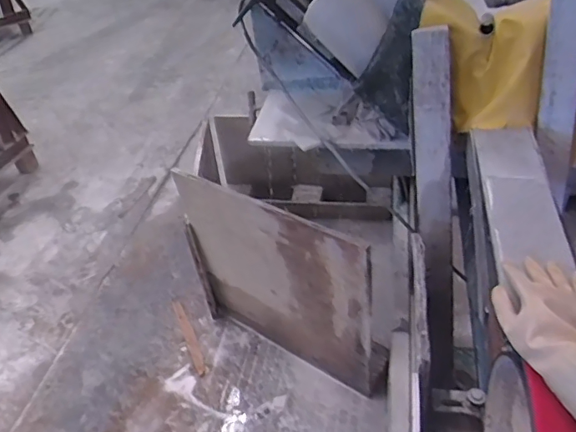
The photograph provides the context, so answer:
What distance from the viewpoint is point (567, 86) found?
863 mm

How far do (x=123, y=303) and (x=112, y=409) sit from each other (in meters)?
0.38

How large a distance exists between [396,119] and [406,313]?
0.55m

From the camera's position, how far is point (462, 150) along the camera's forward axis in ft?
3.21

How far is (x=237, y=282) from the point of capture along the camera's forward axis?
54.93 inches

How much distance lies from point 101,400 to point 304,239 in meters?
0.81

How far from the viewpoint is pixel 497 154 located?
2.848 feet

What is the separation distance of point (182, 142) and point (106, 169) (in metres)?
0.36

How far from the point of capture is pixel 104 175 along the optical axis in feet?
7.26

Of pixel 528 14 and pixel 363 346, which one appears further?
pixel 363 346

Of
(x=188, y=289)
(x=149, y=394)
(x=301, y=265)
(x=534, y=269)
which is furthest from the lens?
(x=188, y=289)

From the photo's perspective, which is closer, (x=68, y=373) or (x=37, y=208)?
(x=68, y=373)

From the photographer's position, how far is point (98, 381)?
4.807ft

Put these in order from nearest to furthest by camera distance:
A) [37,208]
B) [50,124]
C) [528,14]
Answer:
[528,14] < [37,208] < [50,124]

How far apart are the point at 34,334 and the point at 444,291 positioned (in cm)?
128.8

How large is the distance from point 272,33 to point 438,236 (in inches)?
23.09

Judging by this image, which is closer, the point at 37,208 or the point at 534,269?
the point at 534,269

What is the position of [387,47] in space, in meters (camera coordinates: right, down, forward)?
(0.180, -0.304, 0.901)

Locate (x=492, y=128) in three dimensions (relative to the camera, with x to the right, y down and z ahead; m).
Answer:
(0.391, -0.169, 0.955)

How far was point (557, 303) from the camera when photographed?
576 millimetres

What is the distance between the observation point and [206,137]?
1.74m

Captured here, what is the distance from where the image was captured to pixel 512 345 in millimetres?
585

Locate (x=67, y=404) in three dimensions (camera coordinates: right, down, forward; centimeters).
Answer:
(-62.4, 53.4, 141.0)
